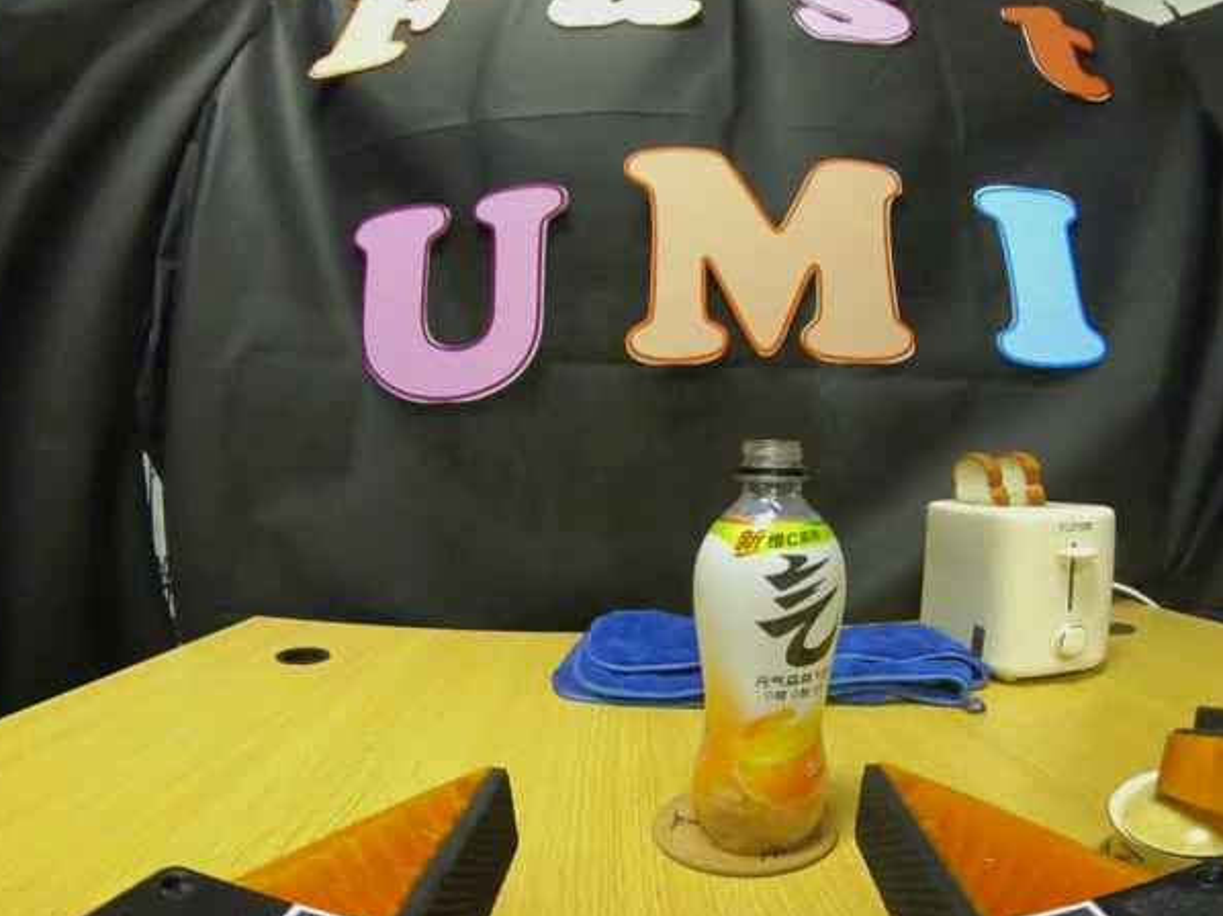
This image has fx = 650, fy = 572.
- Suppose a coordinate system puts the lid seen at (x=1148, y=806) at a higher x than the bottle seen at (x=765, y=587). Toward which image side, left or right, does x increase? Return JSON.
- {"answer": "right"}
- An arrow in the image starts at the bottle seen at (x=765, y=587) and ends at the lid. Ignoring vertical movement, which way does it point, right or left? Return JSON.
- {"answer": "right"}
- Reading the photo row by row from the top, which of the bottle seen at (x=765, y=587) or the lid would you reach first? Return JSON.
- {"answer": "the bottle"}
